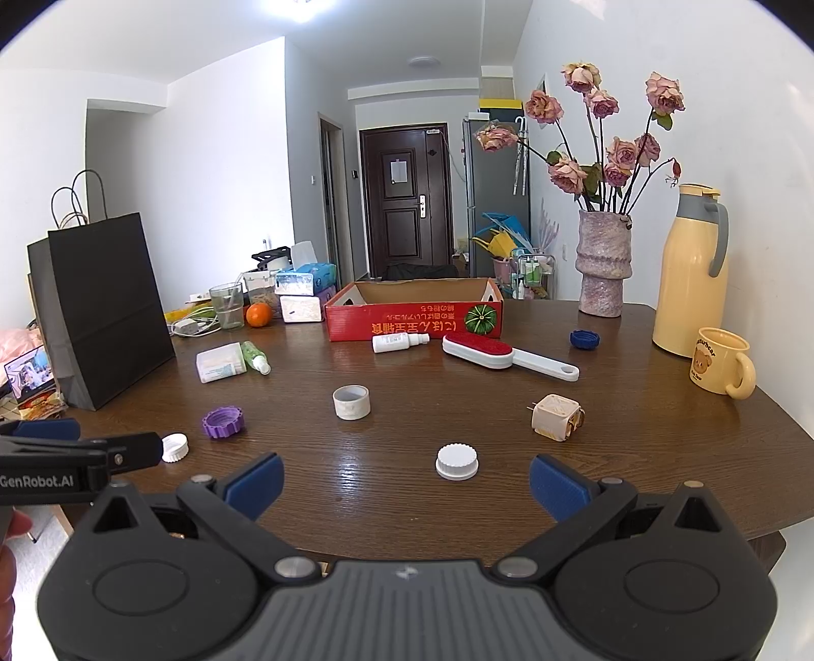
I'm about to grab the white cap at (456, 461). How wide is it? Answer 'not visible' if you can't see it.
4.1cm

